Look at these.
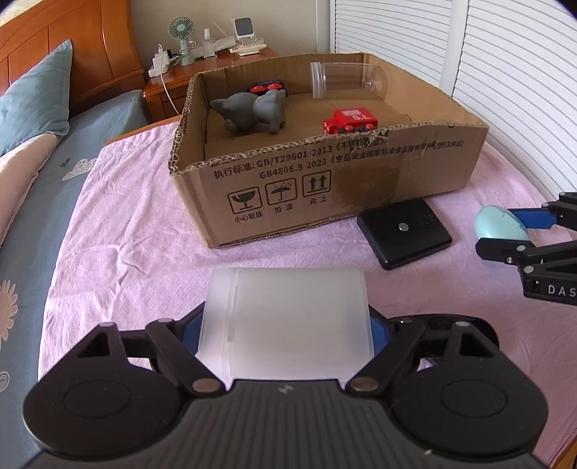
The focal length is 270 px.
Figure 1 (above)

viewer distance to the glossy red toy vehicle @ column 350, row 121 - 22.0 centimetres
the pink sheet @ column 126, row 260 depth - 19.8 centimetres
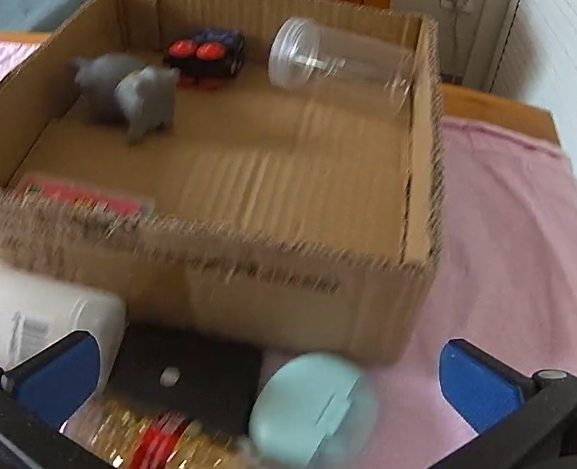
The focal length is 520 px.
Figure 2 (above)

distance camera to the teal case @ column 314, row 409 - 21.1 centimetres
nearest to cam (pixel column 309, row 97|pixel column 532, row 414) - pixel column 532, row 414
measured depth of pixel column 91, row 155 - 30.9 centimetres
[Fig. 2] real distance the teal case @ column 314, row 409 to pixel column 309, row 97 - 23.4 centimetres
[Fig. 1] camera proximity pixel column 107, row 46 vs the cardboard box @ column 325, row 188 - the cardboard box @ column 325, row 188
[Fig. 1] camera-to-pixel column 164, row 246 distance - 20.5 centimetres
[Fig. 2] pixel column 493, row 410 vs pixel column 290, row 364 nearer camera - pixel column 493, row 410
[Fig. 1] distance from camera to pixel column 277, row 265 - 18.7 centimetres
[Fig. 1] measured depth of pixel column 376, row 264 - 18.2 centimetres
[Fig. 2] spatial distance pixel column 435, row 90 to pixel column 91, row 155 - 20.7 centimetres
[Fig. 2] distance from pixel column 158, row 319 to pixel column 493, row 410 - 17.5 centimetres
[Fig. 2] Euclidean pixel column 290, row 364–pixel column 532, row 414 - 16.1 centimetres
